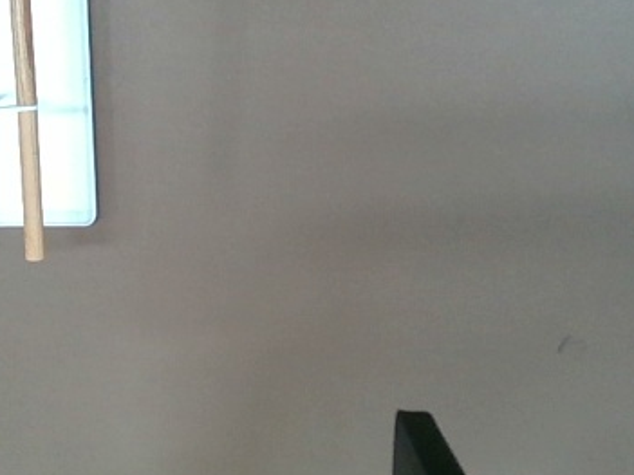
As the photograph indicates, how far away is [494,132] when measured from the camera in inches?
25.61

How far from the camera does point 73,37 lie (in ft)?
1.877

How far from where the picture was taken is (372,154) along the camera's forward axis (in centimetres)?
64.2

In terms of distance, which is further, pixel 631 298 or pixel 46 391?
pixel 631 298

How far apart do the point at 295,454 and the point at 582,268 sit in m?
0.330

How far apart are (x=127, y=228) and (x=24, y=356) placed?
0.164 m

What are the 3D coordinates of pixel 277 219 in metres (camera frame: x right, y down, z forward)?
(-0.037, -0.017, 0.646)

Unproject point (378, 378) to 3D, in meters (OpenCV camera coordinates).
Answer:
(0.057, 0.135, 0.701)

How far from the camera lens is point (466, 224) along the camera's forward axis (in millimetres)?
671

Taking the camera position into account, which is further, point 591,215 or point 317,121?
point 591,215

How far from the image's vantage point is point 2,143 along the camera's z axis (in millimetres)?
589

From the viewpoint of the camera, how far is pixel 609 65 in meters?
0.648

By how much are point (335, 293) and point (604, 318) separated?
10.29 inches

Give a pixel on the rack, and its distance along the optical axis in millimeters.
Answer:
[62,91], 583 millimeters

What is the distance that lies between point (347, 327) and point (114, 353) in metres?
0.224

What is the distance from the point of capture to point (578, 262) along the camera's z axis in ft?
2.279

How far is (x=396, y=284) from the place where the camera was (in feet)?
2.223
